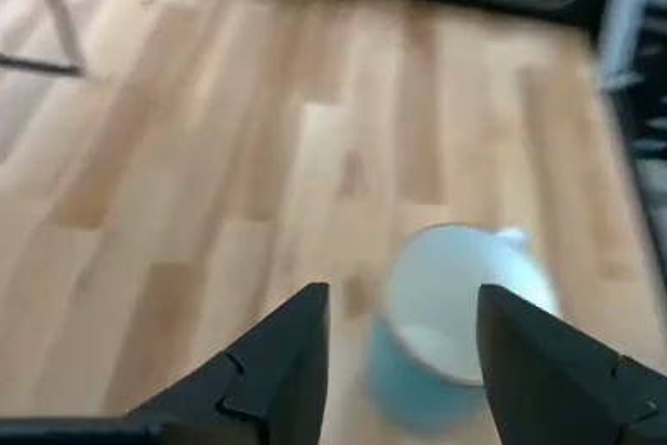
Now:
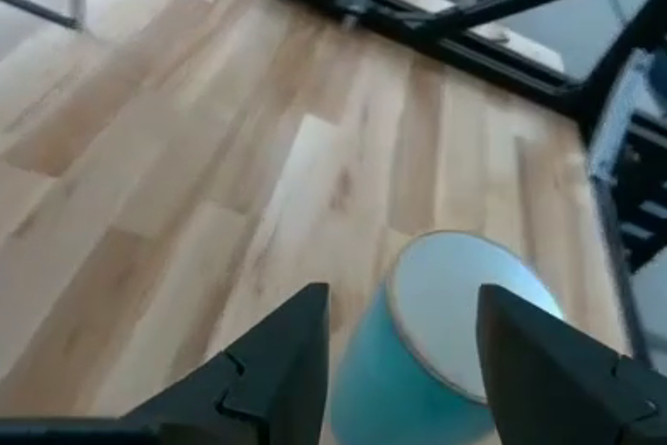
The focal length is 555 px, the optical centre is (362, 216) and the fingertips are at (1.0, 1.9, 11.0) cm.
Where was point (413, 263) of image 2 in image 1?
[416, 258]
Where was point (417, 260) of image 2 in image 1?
[419, 255]
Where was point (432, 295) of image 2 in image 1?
[438, 290]
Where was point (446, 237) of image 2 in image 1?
[445, 231]
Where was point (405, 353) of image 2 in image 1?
[406, 354]
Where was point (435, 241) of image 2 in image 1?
[436, 235]
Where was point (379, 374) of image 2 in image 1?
[392, 366]
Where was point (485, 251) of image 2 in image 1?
[484, 244]
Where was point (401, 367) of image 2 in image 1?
[407, 363]
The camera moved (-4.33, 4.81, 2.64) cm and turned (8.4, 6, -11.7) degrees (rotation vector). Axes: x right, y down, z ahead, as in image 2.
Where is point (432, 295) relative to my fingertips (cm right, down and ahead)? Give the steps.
In image 1: (438, 290)
Lens distortion: small
Without the rotation = (438, 290) rotated by (-8.4, -6, 11.7) degrees = (356, 382)
Shift in y = 382 - 295 = 87 px
Pixels from centre = 382 - 216 = 166 px
Depth = (focal length * move down - pixels from centre * move ahead) / shift = (555 * 4.81 - 166 * 2.64) / 87 = (2669.55 - 438.24) / 87 = 2231.31 / 87 = 25.6 cm
Right of the camera = (x - centre x) * depth / focal length = (432 - 362) * 25.6 / 555 = 3.2 cm
Down from the camera = (y - centre y) * depth / focal length = (295 - 216) * 25.6 / 555 = 3.6 cm
Offset = (right, down, depth) - fingertips = (3.2, 3.6, 25.6) - (1.0, 1.9, 11.0) = (2.2, 1.7, 14.6) cm
Between the fingers? no
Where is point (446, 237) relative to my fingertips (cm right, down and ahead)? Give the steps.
In image 1: (445, 231)
Lens distortion: small
Without the rotation = (445, 231) rotated by (-8.4, -6, 11.7) degrees = (374, 323)
Shift in y = 323 - 237 = 86 px
Pixels from centre = 323 - 216 = 107 px
Depth = (focal length * move down - pixels from centre * move ahead) / shift = (555 * 4.81 - 107 * 2.64) / 86 = (2669.55 - 282.48) / 86 = 2387.07 / 86 = 27.8 cm
Right of the camera = (x - centre x) * depth / focal length = (446 - 362) * 27.8 / 555 = 4.2 cm
Down from the camera = (y - centre y) * depth / focal length = (237 - 216) * 27.8 / 555 = 1.1 cm
Offset = (right, down, depth) - fingertips = (4.2, 1.1, 27.8) - (1.0, 1.9, 11.0) = (3.2, -0.8, 16.8) cm
Between the fingers? no
